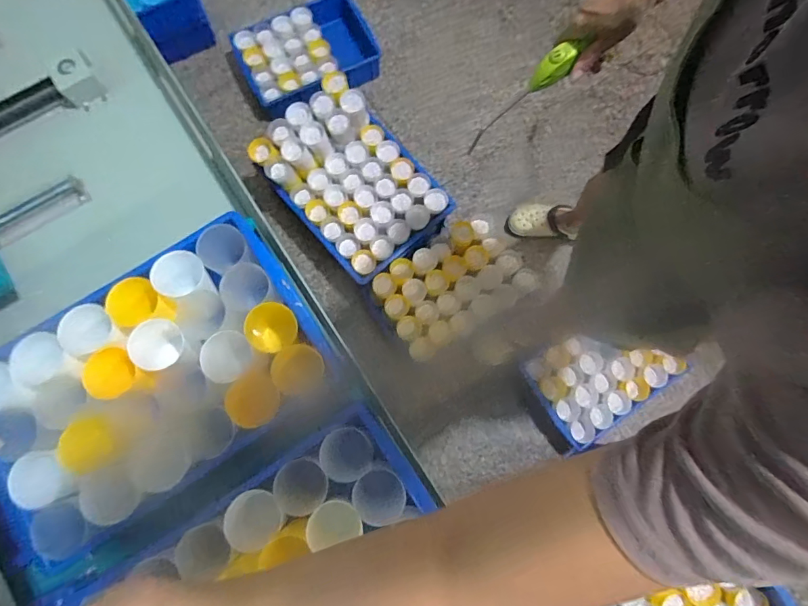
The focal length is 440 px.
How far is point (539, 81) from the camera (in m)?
0.55
